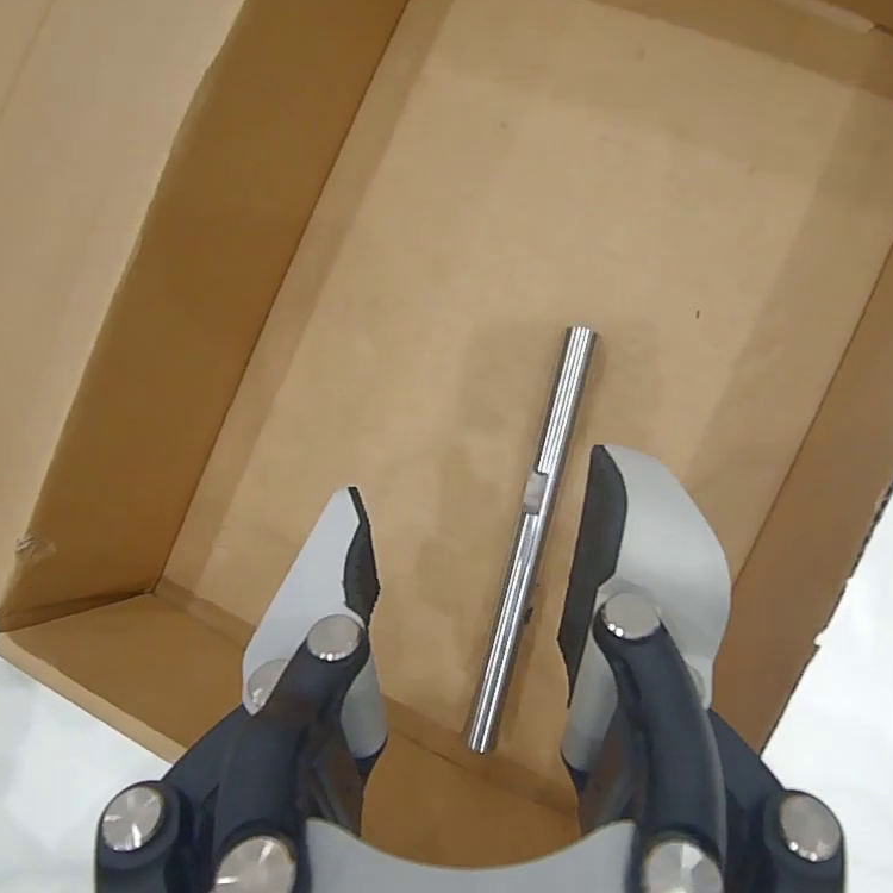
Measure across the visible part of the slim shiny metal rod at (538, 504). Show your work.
True size ≈ 15.1 cm
Edge pixels: (478, 753), (581, 327)
Apparent size = √((581 - 478)² + (753 - 327)²) = 438 px
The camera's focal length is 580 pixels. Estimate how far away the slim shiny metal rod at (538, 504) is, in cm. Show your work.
Distance = focal length × true size / apparent size = 580 × 15.1 / 438 = 20.0 cm
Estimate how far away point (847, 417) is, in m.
0.172
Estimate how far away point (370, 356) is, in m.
0.229
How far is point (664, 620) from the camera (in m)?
0.084
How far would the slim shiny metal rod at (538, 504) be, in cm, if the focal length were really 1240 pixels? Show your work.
Distance = focal length × true size / apparent size = 1240 × 15.1 / 438 = 42.7 cm
